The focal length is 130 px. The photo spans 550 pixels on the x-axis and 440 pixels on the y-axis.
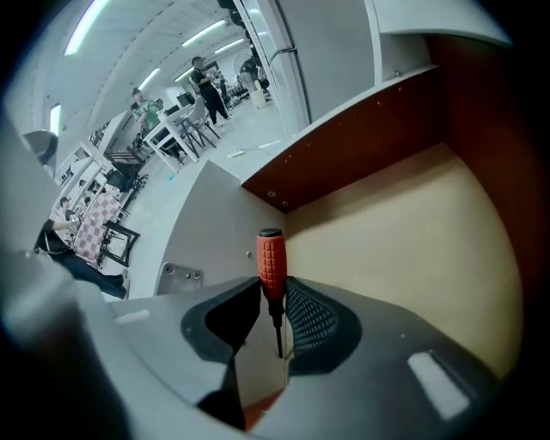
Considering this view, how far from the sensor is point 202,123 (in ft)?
5.08

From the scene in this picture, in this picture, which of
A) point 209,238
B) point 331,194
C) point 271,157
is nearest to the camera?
point 209,238

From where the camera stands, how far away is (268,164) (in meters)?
0.16

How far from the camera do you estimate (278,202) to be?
226mm

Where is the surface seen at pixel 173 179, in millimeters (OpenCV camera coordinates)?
(-1834, -748, 1896)

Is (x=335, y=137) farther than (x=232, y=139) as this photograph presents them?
No

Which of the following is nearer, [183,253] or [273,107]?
[183,253]

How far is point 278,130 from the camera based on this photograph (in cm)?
140.0

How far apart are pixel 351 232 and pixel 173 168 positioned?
2.70 metres

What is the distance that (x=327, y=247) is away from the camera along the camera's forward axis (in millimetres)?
173

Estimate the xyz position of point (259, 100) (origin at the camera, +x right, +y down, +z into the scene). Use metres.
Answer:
(-0.389, -2.680, 2.275)

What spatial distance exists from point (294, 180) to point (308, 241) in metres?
0.10

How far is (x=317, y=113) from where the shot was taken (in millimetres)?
385

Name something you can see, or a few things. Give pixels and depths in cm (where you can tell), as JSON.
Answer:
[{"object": "open drawer", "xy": [404, 231]}, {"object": "screwdriver", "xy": [271, 263], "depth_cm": 8.9}]

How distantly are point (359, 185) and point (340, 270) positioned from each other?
123mm

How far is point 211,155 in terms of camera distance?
1.68 metres

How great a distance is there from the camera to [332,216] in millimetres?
185
